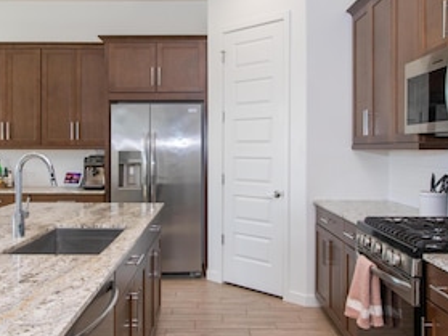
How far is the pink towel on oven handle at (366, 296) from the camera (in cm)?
220.3
